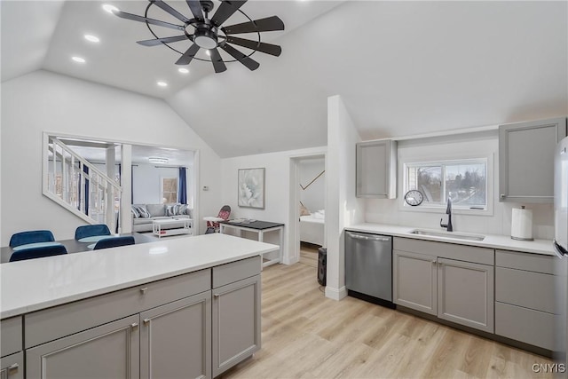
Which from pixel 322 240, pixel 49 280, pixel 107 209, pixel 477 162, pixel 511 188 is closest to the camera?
pixel 49 280

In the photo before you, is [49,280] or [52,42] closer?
[49,280]

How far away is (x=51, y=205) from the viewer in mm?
4039

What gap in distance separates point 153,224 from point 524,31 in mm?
8257

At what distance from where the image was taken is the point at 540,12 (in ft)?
6.59

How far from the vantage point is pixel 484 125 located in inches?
114

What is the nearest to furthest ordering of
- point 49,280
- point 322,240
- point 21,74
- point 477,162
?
point 49,280 < point 477,162 < point 21,74 < point 322,240

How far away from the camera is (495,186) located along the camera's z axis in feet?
9.56

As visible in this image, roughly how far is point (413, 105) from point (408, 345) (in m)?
2.56

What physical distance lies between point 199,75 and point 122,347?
12.5ft

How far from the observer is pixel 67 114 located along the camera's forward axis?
4203 millimetres

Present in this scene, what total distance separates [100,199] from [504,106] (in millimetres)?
6096

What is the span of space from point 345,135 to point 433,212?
4.99 feet

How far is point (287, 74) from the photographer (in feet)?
11.3

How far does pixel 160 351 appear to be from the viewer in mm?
1524

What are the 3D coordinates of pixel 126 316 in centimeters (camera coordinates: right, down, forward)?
(-85, 68, 139)

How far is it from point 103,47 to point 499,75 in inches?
176

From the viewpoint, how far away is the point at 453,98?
9.20 ft

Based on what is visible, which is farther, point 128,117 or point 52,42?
point 128,117

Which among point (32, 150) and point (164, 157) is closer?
point (32, 150)

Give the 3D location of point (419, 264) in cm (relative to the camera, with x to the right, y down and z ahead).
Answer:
(149, 83, 285)

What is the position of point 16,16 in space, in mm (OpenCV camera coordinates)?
(-2231, -1443, 2154)

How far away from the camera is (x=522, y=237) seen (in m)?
2.55
